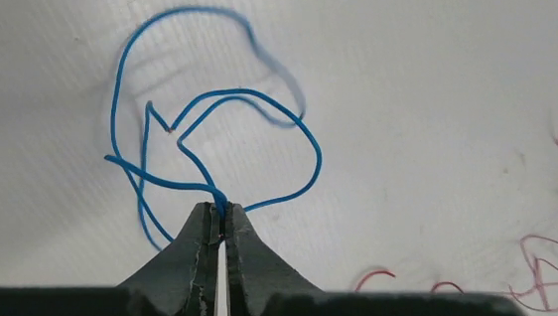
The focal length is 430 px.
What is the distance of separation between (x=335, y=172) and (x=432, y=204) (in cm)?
9.4

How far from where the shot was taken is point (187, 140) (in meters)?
0.212

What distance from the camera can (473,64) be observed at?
280 millimetres

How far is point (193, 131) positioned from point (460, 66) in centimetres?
17.2

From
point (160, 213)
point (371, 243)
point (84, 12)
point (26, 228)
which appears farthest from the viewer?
point (371, 243)

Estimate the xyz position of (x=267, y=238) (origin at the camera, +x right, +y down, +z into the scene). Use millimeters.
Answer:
(-8, 49, 262)

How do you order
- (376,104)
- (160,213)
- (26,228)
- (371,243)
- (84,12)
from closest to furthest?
1. (84,12)
2. (26,228)
3. (160,213)
4. (376,104)
5. (371,243)

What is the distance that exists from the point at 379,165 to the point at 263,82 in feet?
0.335

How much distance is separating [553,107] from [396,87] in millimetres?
149

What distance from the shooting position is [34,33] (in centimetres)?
16.3

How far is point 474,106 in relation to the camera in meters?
0.296

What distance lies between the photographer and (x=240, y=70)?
21.1 cm

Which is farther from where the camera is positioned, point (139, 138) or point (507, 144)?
point (507, 144)

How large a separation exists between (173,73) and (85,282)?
0.400ft

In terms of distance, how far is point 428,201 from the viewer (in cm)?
31.3

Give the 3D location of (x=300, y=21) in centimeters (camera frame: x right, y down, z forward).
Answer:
(1.0, -6.8, 21.6)

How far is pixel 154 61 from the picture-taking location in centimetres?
19.0

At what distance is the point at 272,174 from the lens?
24.5cm

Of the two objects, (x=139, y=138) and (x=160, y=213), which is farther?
(x=160, y=213)

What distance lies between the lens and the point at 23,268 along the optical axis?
198 mm

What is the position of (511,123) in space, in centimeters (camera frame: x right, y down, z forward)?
(16.2, -2.4, 32.0)

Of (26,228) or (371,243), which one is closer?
(26,228)

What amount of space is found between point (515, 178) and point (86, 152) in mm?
312
